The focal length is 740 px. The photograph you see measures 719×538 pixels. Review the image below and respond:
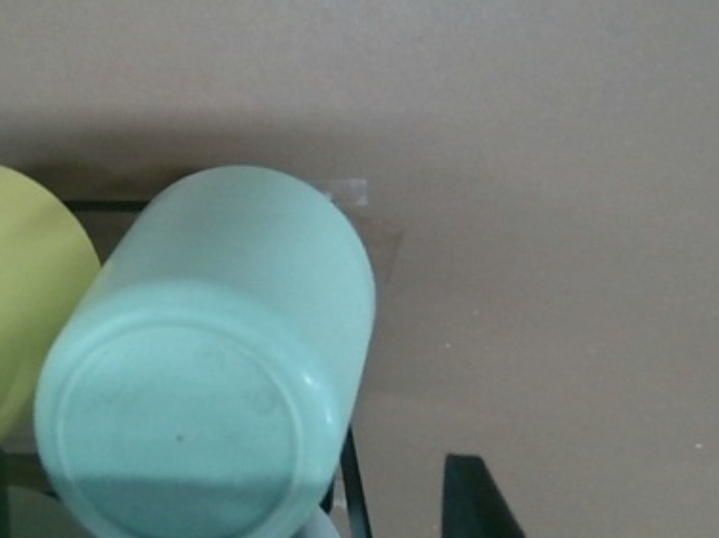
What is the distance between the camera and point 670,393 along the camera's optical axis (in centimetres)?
33.3

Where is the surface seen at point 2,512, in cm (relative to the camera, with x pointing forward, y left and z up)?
(14.6, 7.1, -4.9)

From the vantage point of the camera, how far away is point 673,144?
301 mm

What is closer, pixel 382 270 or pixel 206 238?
pixel 206 238

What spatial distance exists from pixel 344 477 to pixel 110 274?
18.9 cm

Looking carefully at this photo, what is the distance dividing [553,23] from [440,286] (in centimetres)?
11.0

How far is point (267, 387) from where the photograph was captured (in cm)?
13.9

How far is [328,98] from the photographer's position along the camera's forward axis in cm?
27.9

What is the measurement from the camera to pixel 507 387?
0.323 meters

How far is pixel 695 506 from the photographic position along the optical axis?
35.1cm

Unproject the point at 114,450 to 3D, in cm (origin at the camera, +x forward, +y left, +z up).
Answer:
(14.1, 4.7, -3.5)

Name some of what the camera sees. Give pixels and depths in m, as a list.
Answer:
- sage green cup [206,362]: 0.137 m

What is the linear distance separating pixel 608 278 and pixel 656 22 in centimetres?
10.2

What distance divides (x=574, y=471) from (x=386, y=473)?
82 mm

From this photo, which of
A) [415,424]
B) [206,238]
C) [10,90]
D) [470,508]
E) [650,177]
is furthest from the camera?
[415,424]

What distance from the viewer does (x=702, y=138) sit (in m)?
0.301

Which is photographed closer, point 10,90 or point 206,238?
point 206,238

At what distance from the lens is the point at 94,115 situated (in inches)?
10.68
